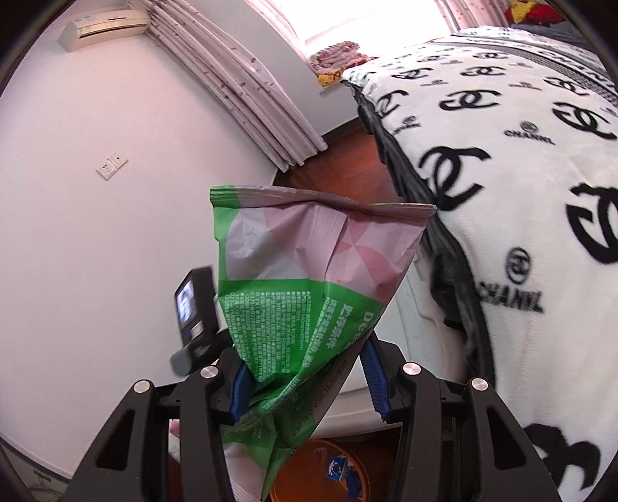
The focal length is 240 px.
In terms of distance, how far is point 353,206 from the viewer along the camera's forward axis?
83 millimetres

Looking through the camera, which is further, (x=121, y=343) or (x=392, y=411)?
(x=121, y=343)

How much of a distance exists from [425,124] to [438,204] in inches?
6.88

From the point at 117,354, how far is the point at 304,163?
1.941m

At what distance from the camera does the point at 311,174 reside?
1762 millimetres

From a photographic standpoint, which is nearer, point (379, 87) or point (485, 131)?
point (485, 131)

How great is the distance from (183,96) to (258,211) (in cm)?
185.9

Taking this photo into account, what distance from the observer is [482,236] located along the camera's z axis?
0.491 ft

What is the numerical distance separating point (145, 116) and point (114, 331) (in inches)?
45.30

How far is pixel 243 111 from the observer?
1603 millimetres

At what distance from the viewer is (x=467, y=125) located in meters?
0.217

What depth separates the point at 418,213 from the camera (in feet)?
0.280

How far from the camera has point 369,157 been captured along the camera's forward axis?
1.428 meters

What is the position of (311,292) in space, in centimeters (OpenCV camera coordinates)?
(0.0, 0.9, 8.3)

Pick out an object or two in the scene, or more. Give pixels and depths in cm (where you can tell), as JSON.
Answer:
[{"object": "orange bin", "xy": [328, 471]}, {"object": "green-and-pink snack bag", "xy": [309, 278], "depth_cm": 8.3}, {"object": "black-and-white blanket", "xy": [522, 162]}]

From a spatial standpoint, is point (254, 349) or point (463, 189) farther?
point (463, 189)

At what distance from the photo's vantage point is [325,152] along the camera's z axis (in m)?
1.865

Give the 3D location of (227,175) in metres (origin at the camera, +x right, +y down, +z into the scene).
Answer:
(-0.557, -0.610, 1.419)
